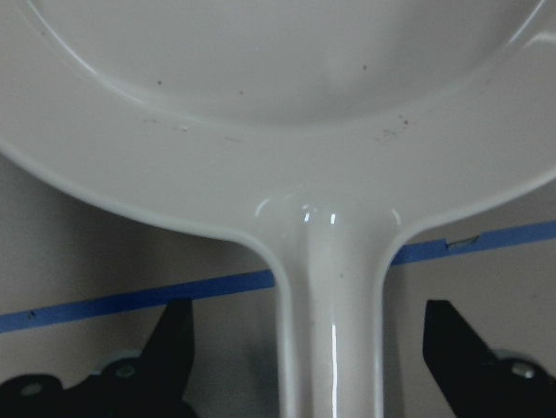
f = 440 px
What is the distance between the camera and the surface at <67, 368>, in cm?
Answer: About 21.8 centimeters
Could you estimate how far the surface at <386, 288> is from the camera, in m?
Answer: About 0.211 meters
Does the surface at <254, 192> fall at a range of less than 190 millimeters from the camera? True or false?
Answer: True
